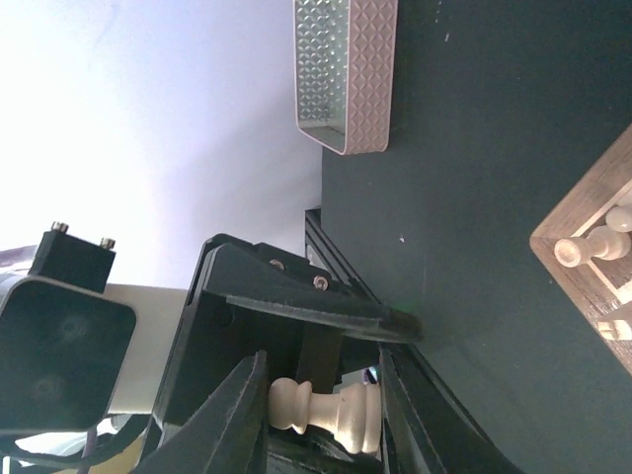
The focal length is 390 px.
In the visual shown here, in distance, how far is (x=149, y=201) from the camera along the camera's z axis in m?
0.644

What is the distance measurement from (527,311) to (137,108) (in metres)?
0.566

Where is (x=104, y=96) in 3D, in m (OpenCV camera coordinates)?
(-0.299, -0.204, 0.551)

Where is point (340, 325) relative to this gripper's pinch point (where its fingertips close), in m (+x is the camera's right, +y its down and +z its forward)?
(0.005, -0.009, 0.013)

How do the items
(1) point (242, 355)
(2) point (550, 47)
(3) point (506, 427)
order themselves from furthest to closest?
1. (3) point (506, 427)
2. (2) point (550, 47)
3. (1) point (242, 355)

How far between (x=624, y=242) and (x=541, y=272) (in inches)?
3.27

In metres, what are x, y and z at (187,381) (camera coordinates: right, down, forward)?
(-0.045, 0.051, 0.137)

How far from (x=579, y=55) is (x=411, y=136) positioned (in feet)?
0.568

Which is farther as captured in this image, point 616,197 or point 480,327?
point 480,327

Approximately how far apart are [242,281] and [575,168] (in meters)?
0.206

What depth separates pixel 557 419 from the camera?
0.862 feet

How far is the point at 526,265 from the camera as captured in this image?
268 millimetres

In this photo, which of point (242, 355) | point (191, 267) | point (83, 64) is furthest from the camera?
point (191, 267)

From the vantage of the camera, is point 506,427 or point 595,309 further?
point 506,427

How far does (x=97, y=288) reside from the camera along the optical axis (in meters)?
0.133

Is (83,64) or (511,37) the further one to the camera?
(83,64)

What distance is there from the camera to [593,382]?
0.233 m

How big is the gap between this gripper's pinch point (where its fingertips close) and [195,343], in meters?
0.063

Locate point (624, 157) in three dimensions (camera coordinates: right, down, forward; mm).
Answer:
(143, -37, 174)

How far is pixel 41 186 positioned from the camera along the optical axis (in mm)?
581

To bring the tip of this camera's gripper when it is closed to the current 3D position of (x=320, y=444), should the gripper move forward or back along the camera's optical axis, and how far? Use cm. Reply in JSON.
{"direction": "forward", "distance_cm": 3.8}

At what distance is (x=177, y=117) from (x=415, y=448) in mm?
620

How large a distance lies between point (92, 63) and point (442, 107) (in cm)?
47.9

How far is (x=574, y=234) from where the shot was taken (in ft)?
0.669

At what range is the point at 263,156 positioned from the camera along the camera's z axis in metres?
0.670

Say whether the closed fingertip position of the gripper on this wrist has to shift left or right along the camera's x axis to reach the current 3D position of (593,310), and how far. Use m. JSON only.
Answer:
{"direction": "right", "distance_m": 0.146}

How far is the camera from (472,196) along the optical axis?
30.8cm
